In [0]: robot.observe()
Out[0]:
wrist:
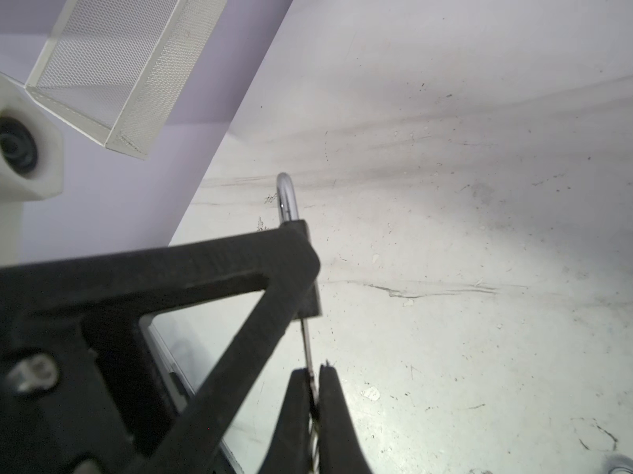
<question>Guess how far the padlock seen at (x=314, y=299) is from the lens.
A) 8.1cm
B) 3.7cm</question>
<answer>A</answer>
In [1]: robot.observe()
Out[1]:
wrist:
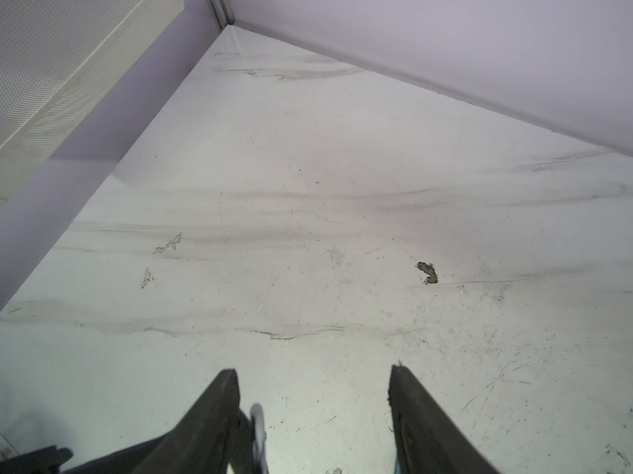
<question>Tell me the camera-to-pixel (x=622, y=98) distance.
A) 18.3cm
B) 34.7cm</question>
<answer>B</answer>
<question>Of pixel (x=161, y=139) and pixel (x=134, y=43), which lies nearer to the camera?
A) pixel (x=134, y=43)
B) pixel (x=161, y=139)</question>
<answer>A</answer>
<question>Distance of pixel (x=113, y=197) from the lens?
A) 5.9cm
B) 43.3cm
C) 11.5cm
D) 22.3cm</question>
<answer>B</answer>
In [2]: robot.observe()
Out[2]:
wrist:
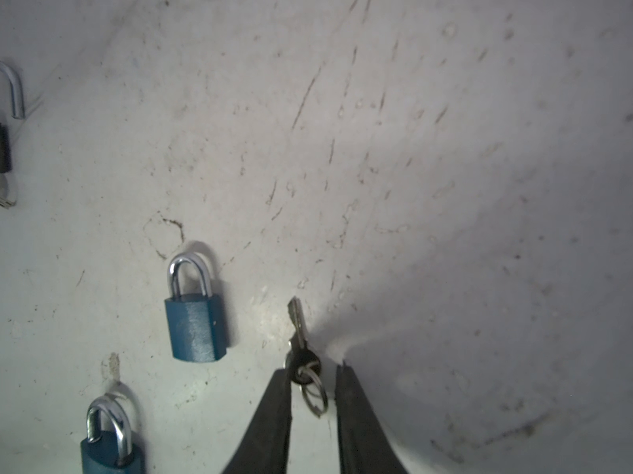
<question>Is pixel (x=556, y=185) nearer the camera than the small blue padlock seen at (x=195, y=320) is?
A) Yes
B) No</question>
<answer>A</answer>
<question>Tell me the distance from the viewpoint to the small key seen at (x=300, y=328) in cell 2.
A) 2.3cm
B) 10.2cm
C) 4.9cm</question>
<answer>B</answer>
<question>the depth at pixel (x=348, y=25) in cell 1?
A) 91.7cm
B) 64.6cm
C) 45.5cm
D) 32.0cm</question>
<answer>C</answer>
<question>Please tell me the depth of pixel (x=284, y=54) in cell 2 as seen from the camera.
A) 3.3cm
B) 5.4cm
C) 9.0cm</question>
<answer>C</answer>
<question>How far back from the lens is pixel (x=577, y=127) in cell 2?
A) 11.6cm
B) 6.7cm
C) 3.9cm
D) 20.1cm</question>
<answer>B</answer>
